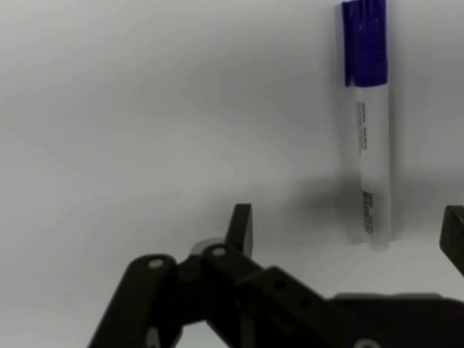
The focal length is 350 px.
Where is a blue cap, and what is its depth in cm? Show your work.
Location: (359, 37)
Edges: (344, 44), (386, 42)
Size in pixels = √((386 - 344)² + (44 - 42)²) = 42 px
True size ≈ 1.8 cm
Depth = focal length · true size / size in pixels = 350 · 1.8 / 42 = 15.0 cm
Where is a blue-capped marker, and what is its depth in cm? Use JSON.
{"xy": [374, 68], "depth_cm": 16.2}
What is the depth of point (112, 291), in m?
0.227
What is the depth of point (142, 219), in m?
0.206
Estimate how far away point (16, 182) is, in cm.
19.5
